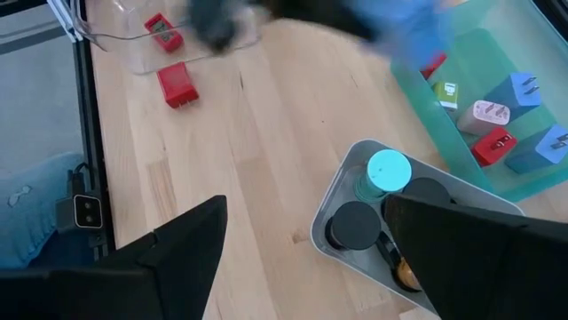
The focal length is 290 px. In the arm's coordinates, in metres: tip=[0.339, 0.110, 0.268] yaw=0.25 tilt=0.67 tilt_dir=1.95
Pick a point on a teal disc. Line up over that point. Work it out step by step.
Teal disc: at (390, 169)
Spot straight below the gripper: (313, 234)
Error right in the image ≈ 0.079 m
Error up in the image ≈ 0.063 m
Image right, in the arm's axes = (cos(yaw), sin(yaw)) = (cos(0.25), sin(0.25)) = (0.969, 0.247)
Image up, in the arm's axes = (-sin(yaw), cos(yaw)) = (-0.247, 0.969)
Move = error right * image right + error up * image up = 0.079 * (0.969, 0.247) + 0.063 * (-0.247, 0.969) = (0.061, 0.081) m
New position = tip + move = (0.339, 0.110) + (0.061, 0.081) = (0.400, 0.191) m
Distance to move = sqrt(0.061^2 + 0.081^2) = 0.101 m
Already lined up (within 0.02 m)? 0.101 >= 0.02, so no
